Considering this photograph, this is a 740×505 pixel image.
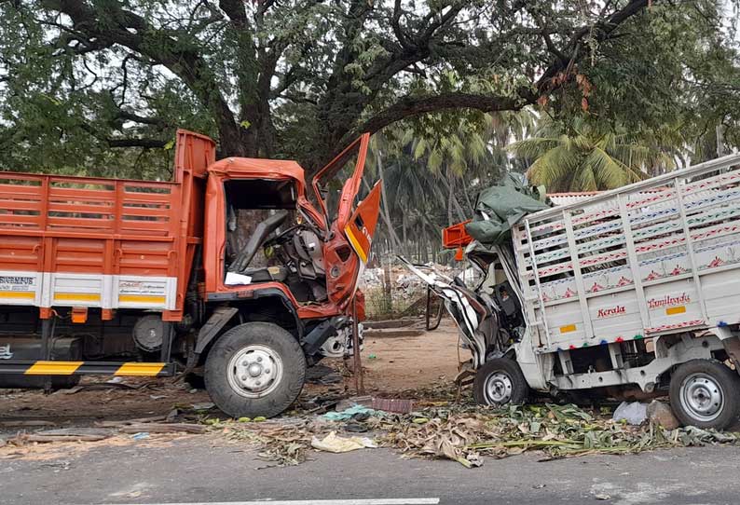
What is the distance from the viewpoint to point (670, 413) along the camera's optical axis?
5965mm

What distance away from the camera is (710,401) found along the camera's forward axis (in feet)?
18.8

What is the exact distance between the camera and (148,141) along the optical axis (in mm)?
11742

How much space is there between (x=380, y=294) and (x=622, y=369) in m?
13.7

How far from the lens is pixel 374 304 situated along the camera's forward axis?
19.0 metres

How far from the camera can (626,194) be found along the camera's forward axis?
247 inches

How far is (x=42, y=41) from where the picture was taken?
9.12m

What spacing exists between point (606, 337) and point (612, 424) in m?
0.79

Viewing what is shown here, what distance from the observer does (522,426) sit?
617 centimetres

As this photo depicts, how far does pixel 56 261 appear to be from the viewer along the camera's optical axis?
21.6ft

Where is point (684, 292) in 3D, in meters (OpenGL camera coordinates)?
(2.75, -0.35, -5.89)

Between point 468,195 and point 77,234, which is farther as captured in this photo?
point 468,195

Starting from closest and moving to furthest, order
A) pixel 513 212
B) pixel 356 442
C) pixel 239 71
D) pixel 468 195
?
pixel 356 442, pixel 513 212, pixel 239 71, pixel 468 195

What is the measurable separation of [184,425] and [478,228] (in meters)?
3.61

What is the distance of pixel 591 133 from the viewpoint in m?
12.8

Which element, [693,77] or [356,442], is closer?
[356,442]

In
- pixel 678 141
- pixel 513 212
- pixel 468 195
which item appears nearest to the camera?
pixel 513 212

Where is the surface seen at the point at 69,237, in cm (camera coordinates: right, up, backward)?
(-293, 15, -659)

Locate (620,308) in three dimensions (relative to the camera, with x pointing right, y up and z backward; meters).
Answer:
(2.33, -0.52, -6.28)

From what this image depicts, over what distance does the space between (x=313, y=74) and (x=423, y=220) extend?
39.6 m

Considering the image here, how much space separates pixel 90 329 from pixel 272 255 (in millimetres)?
2125

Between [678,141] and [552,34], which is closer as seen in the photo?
[552,34]

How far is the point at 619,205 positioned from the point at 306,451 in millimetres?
3615
